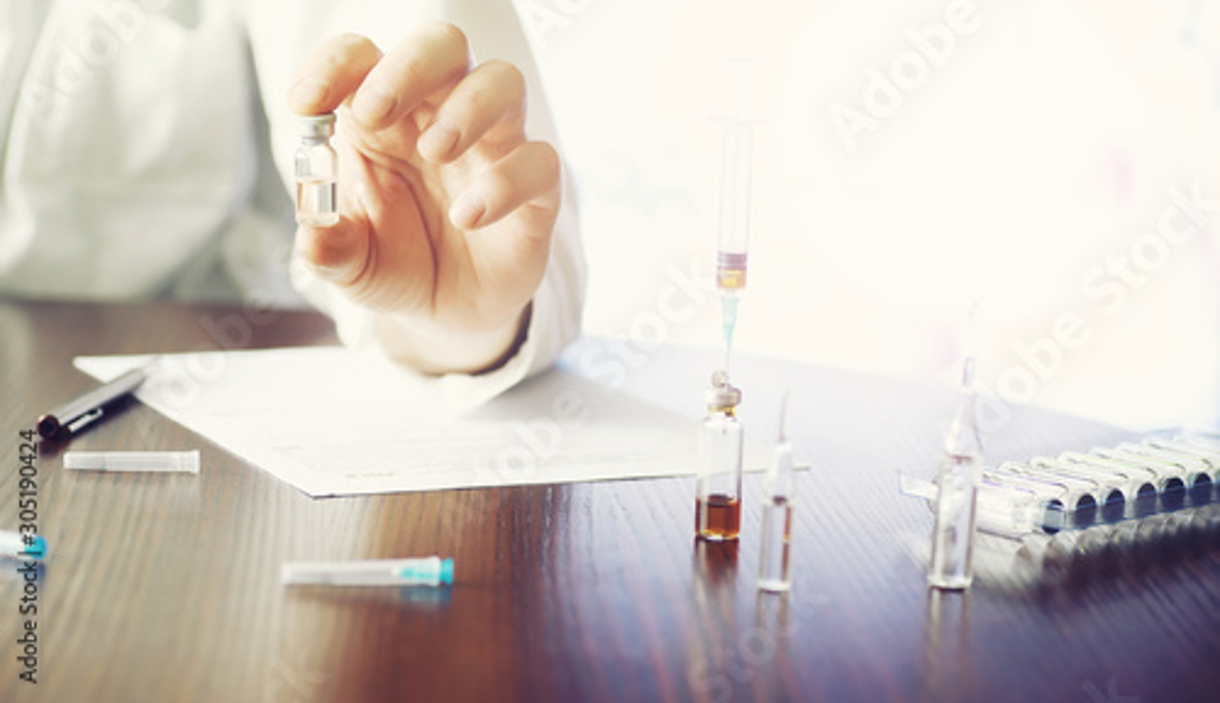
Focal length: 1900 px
> Calculate the distance from the black pen near (91, 406) to the glass vial in hand near (318, 172). Use m. Leave out the unit.
0.143
> Taking depth into account, what's the distance between the vaccine vial near (957, 494) and the syringe near (733, 213) (m)? Leave out the unit.
0.140
> Looking at this photo, what's the depth of the vaccine vial near (957, 494) (m)? Leave out the unit.
0.582
> How far back from the lens is the glass vial in hand near (318, 172) (m)? Leave out the unit.
0.642
> Between the white paper document near (408, 421) and the spot at (89, 467), how far is it (m)? Leave out the unit.
0.131
> Would you say the black pen near (91, 406) sits under 0.32 m away from the camera? Reply YES or NO.
NO.
> Quick one: depth of the syringe near (733, 213) (m)? Leave out the unit.
0.667
